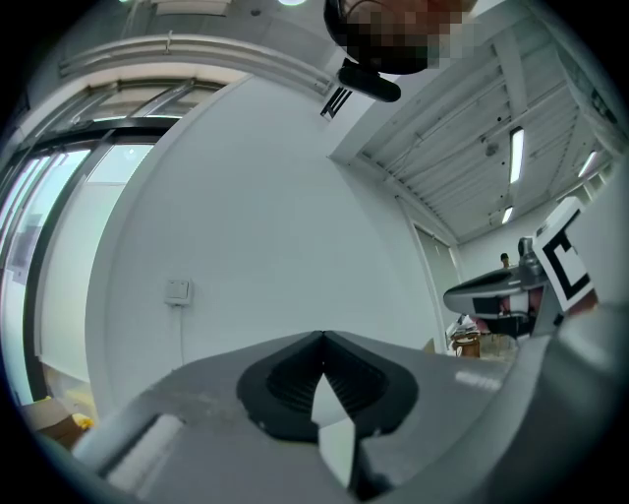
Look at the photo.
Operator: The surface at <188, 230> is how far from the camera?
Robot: 44.4 cm
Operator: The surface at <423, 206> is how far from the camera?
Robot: 196.1 cm
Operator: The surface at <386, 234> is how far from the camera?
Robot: 115.2 cm
